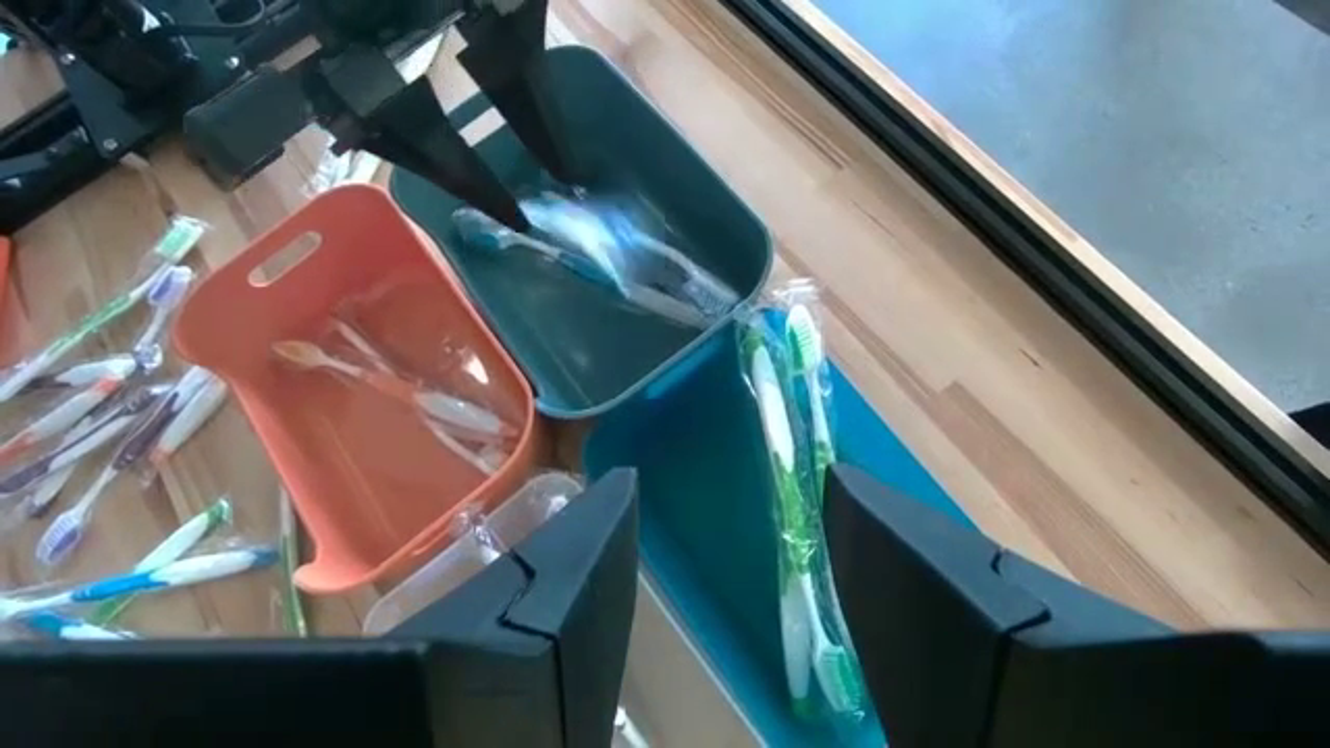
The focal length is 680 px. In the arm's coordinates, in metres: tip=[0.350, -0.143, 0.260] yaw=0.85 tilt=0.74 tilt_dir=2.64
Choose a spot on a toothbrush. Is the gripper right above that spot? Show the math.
Toothbrush: at (200, 570)
Spot straight below the gripper: (794, 579)
Offset right in the picture ≈ -0.349 m
Offset up in the picture ≈ 0.009 m
Picture right, in the arm's axes = (cos(yaw), sin(yaw)) = (cos(0.85), sin(0.85)) = (0.660, 0.751)
Picture up, in the arm's axes = (-sin(yaw), cos(yaw)) = (-0.751, 0.660)
Move = offset right × picture right + offset up × picture up = -0.349 × (0.660, 0.751) + 0.009 × (-0.751, 0.660) = (-0.237, -0.256) m
Goal = tip + move = (0.350, -0.143) + (-0.237, -0.256) = (0.113, -0.399) m
Length of the move = √((-0.237)² + (-0.256)²) = 0.349 m
Lined up (within 0.02 m)? 0.349 ≥ 0.02, so no
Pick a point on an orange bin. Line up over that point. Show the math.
Orange bin: at (343, 266)
Spot straight below the gripper: (794, 579)
Offset right in the picture ≈ -0.266 m
Offset up in the picture ≈ 0.189 m
Picture right, in the arm's axes = (cos(yaw), sin(yaw)) = (cos(0.85), sin(0.85)) = (0.660, 0.751)
Picture up, in the arm's axes = (-sin(yaw), cos(yaw)) = (-0.751, 0.660)
Move = offset right × picture right + offset up × picture up = -0.266 × (0.660, 0.751) + 0.189 × (-0.751, 0.660) = (-0.317, -0.075) m
Goal = tip + move = (0.350, -0.143) + (-0.317, -0.075) = (0.033, -0.218) m
Length of the move = √((-0.317)² + (-0.075)²) = 0.326 m
Lined up before the move (within 0.02 m)? 0.326 ≥ 0.02, so no
